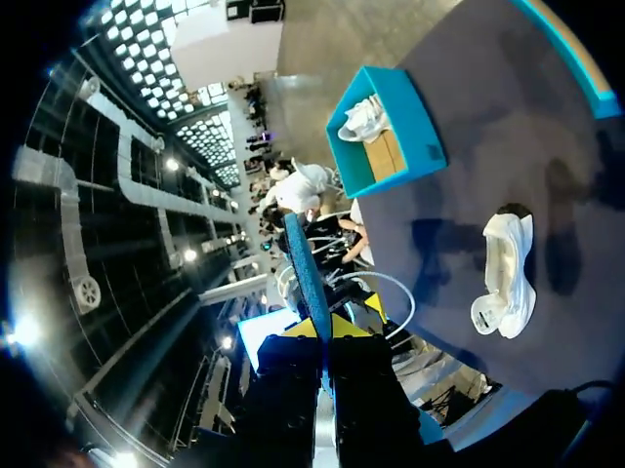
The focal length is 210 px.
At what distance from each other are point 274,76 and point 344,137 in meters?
6.055

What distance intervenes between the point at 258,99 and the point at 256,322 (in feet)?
21.912

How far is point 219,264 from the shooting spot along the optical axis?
685.2 centimetres

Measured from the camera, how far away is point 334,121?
646 millimetres

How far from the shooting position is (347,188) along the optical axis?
28.69 inches

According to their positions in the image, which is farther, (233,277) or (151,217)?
(233,277)

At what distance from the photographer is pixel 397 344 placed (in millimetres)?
2063

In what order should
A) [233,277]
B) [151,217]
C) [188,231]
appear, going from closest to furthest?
[151,217] < [188,231] < [233,277]

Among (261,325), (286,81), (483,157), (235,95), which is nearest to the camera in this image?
(483,157)

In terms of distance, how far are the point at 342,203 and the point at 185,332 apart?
571.2cm

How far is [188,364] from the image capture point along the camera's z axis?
4.128m

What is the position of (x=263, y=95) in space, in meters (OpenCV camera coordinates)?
(-2.097, -4.806, 5.345)

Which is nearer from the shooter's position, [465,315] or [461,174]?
[461,174]

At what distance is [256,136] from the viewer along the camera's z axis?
6.054 meters

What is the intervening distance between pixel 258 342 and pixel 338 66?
3223 mm

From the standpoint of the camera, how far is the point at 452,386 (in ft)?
5.127

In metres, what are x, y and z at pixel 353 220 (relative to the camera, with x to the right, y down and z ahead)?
(0.219, -0.157, 1.688)

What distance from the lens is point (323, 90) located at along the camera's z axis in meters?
2.413

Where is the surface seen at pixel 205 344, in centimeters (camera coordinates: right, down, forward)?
(-380.9, 331.0, 504.4)

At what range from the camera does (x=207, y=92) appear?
14.144 feet

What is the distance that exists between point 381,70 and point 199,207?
24.986ft

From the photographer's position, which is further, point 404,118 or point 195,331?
point 195,331

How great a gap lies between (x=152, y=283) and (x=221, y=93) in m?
5.952
